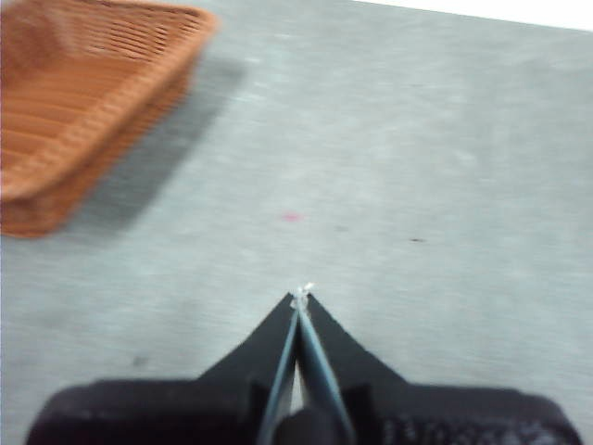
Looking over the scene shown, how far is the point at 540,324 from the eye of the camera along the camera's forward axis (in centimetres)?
24.8

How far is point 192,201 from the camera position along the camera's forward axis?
29.8 cm

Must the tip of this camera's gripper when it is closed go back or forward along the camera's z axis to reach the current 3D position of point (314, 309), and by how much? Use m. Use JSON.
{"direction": "back", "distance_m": 0.019}

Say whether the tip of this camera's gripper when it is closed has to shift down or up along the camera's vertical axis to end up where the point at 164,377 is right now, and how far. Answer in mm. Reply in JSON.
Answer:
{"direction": "down", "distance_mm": 51}

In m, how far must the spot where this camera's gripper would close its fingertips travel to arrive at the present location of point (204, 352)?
0.107

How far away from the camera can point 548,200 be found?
1.095 feet

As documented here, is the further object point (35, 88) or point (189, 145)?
point (35, 88)

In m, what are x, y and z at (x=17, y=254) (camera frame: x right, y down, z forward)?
(-0.171, 0.020, 0.250)

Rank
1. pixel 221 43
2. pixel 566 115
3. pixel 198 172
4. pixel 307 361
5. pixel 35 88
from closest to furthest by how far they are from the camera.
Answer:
1. pixel 307 361
2. pixel 198 172
3. pixel 35 88
4. pixel 566 115
5. pixel 221 43

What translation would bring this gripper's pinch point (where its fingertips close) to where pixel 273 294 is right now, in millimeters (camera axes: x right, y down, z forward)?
(-18, 18, 114)

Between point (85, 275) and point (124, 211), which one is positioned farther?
point (124, 211)

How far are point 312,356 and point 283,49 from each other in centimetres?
46.8

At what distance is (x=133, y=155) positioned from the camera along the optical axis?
32.9cm

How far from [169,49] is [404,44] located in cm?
30.3

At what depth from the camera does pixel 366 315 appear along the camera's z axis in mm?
243

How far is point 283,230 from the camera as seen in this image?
0.937 feet

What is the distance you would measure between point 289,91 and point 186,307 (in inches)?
10.59

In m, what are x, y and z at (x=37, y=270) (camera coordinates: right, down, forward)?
(-0.155, 0.029, 0.244)

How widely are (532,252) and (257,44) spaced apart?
1.261ft

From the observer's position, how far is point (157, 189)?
30.4 cm

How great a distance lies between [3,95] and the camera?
363mm

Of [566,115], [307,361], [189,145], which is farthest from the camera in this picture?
[566,115]

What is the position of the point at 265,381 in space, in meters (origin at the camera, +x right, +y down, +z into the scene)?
(-0.007, 0.030, 0.077)

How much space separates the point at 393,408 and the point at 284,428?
24mm

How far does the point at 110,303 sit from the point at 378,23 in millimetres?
532

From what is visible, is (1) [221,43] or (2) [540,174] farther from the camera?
(1) [221,43]

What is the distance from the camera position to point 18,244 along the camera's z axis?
255 millimetres
